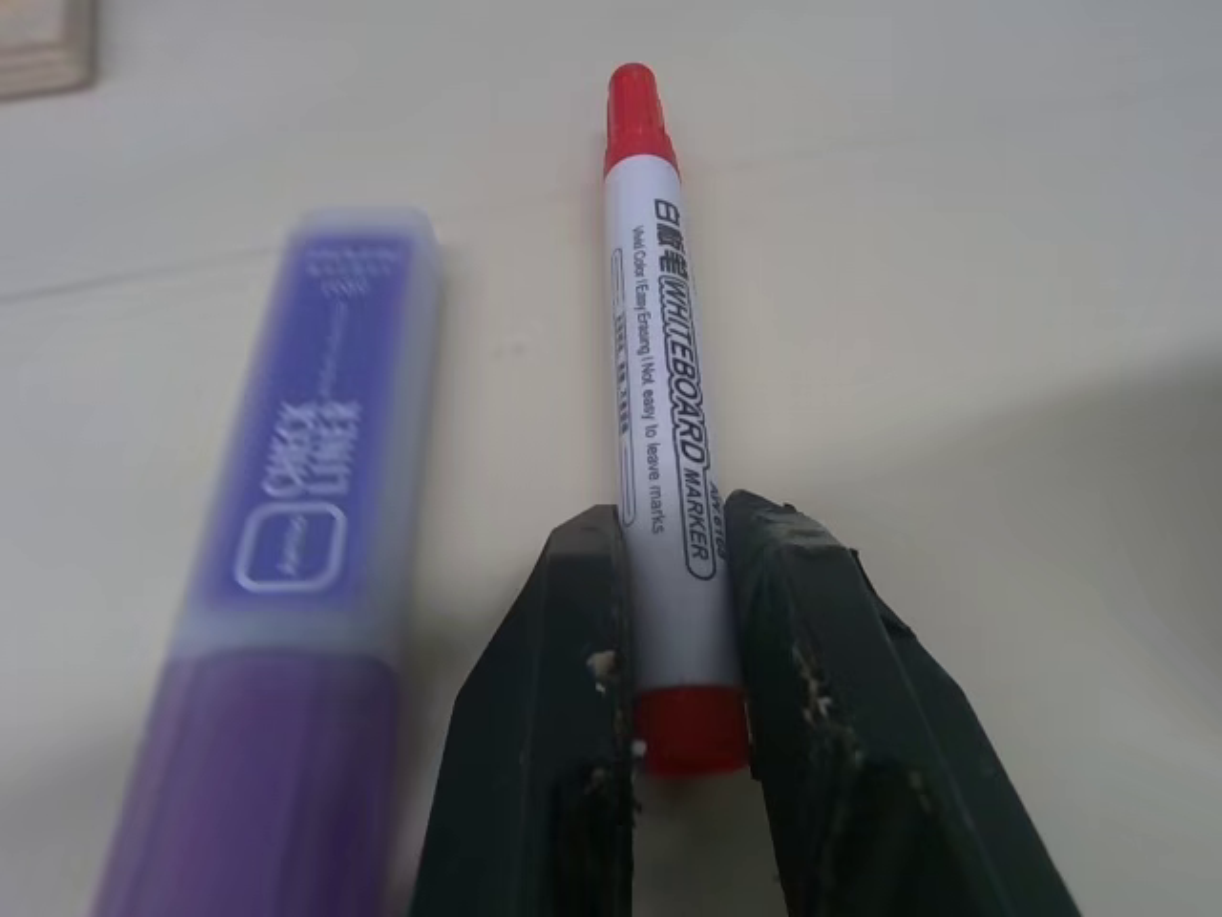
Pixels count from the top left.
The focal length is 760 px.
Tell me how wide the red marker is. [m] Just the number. 0.012
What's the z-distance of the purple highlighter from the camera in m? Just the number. 0.076
